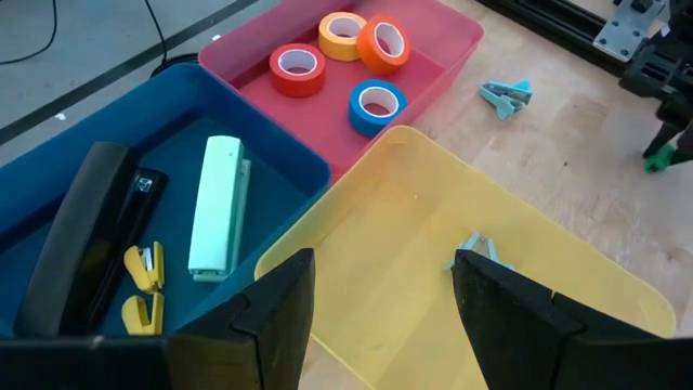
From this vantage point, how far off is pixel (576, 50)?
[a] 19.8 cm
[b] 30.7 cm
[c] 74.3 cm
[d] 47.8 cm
[d]
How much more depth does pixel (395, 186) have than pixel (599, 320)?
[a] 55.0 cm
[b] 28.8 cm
[b]
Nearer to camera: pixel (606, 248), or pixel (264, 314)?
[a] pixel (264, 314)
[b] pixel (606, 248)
[a]
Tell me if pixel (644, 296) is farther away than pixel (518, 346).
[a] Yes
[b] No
[a]
